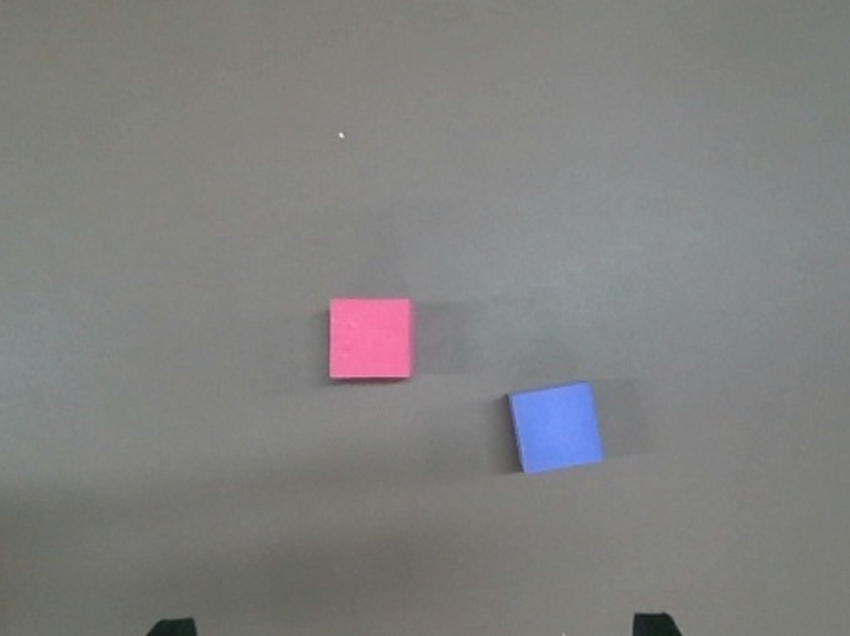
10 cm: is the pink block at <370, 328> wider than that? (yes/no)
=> no
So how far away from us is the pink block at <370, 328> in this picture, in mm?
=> 550 mm
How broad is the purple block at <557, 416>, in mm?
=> 61 mm
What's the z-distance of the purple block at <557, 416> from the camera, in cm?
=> 55.0 cm
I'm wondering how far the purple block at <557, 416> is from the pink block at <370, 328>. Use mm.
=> 153 mm
